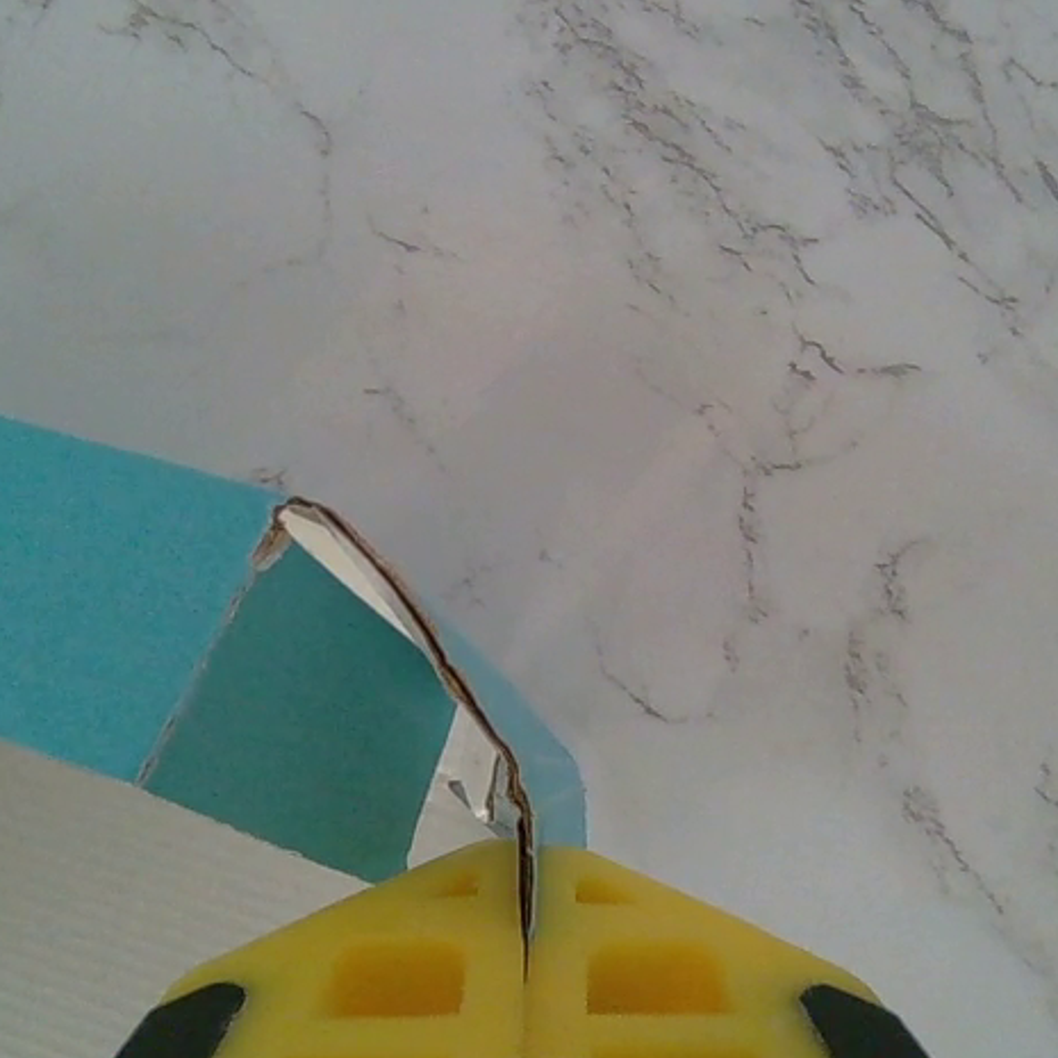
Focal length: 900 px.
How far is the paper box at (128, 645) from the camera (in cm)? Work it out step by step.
Real size: about 2.6 cm
Edges: (84, 764), (195, 471)
Apparent size = sqrt((195 - 84)^2 + (764 - 471)^2) = 313 px
Depth = focal length * real size / apparent size = 900 * 2.6 / 313 = 7.5 cm
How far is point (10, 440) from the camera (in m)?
0.082
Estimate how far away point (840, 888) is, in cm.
19.3
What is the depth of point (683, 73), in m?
0.228
